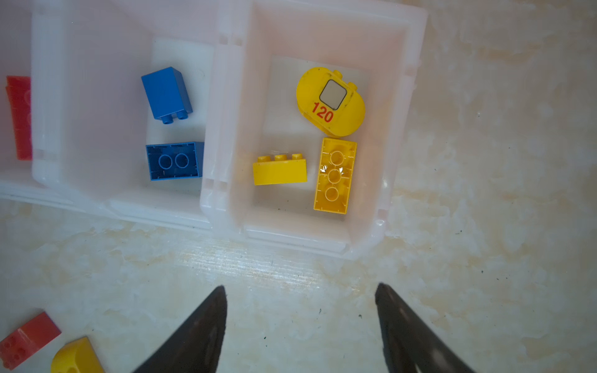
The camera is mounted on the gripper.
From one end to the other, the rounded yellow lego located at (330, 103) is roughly 2.5 inches.
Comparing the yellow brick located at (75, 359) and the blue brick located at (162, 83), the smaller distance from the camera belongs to the blue brick.
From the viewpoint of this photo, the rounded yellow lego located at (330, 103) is 7.0 inches away.
